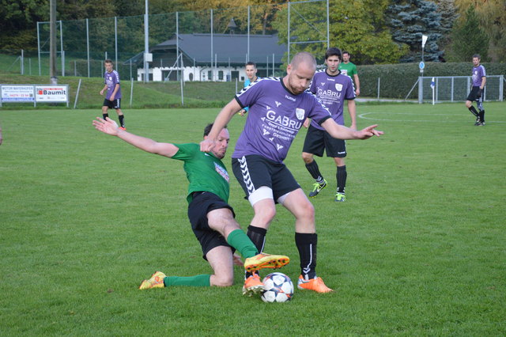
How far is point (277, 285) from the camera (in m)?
4.79
